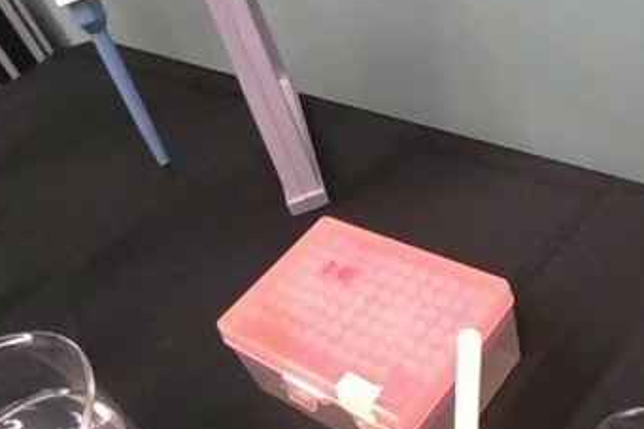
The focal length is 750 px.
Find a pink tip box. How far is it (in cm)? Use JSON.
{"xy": [346, 329], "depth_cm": 32.9}
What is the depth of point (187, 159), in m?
0.57
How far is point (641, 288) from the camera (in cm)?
37.4
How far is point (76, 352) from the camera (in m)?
0.26
